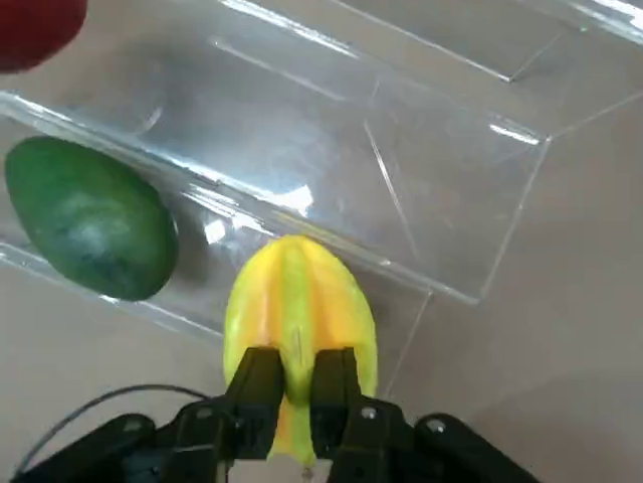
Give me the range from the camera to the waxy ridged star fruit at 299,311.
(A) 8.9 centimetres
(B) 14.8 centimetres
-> B
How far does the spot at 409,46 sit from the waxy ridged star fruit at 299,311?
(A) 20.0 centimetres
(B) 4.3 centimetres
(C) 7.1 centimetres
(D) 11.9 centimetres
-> A
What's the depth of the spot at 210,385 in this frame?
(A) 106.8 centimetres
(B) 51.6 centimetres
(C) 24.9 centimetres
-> C
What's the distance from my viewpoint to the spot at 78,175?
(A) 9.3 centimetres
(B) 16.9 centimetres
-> B
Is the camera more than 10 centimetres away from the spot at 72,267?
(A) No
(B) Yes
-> B
